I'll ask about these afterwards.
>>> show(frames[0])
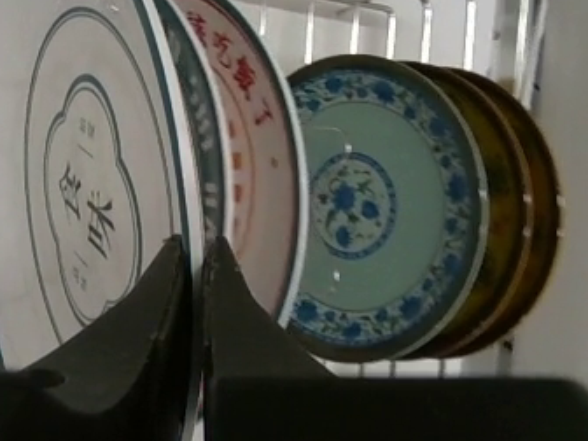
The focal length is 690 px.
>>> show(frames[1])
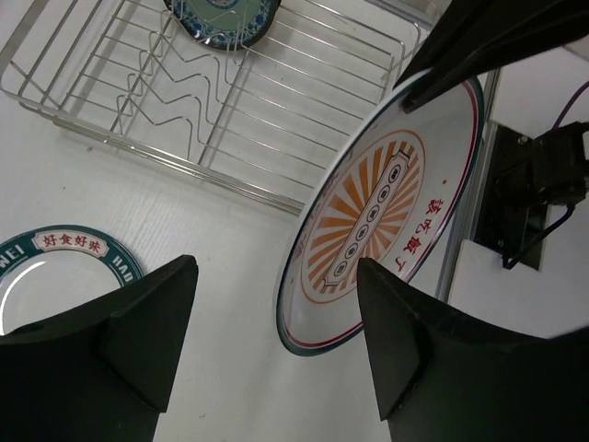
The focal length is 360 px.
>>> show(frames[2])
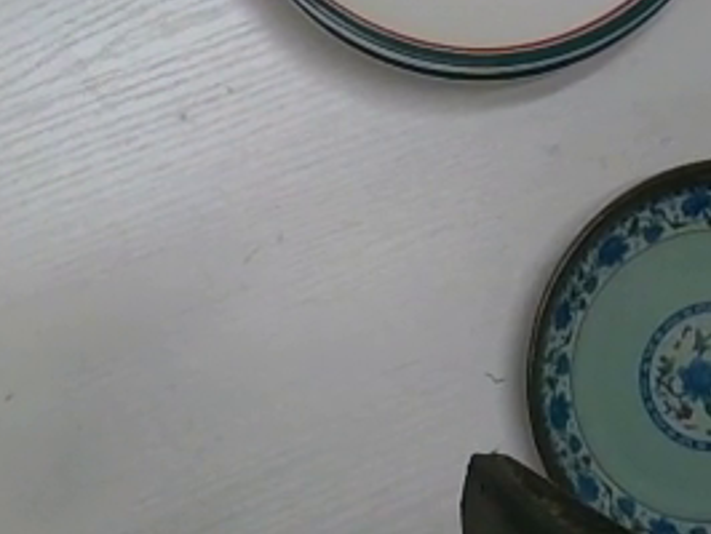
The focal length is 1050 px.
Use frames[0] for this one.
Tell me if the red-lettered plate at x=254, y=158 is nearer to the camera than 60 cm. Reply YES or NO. YES
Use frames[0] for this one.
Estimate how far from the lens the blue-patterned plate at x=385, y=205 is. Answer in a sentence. The distance between the lens and the blue-patterned plate at x=385, y=205 is 34.3 cm.
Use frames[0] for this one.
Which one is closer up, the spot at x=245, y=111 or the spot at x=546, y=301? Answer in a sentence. Of the spot at x=245, y=111 and the spot at x=546, y=301, the one in front from the camera's view is the spot at x=245, y=111.
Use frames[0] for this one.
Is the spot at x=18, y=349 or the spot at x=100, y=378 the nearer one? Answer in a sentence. Of the spot at x=18, y=349 and the spot at x=100, y=378, nearest the camera position is the spot at x=100, y=378.
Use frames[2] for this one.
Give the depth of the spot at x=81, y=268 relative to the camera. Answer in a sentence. The z-distance from the camera to the spot at x=81, y=268 is 36.1 cm.
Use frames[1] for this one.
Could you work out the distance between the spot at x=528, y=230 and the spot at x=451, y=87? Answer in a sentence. As the crow flies, the spot at x=528, y=230 to the spot at x=451, y=87 is 47.1 cm.
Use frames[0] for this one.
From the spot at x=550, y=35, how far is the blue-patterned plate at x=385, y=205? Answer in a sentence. The spot at x=550, y=35 and the blue-patterned plate at x=385, y=205 are 31.5 cm apart.
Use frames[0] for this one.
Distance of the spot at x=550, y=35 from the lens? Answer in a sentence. The camera is separated from the spot at x=550, y=35 by 57.0 cm.
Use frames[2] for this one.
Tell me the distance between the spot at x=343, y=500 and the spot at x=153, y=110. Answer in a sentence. Measured in 3D, the distance from the spot at x=343, y=500 to the spot at x=153, y=110 is 15.4 cm.
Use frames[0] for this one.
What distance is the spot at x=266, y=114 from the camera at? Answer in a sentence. Judging by eye, the spot at x=266, y=114 is 23.1 cm from the camera.
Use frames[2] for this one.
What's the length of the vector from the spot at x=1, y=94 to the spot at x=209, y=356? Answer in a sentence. The 3D distance between the spot at x=1, y=94 and the spot at x=209, y=356 comes to 11.7 cm.
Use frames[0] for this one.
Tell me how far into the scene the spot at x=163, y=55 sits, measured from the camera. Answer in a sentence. The depth of the spot at x=163, y=55 is 13.9 cm.
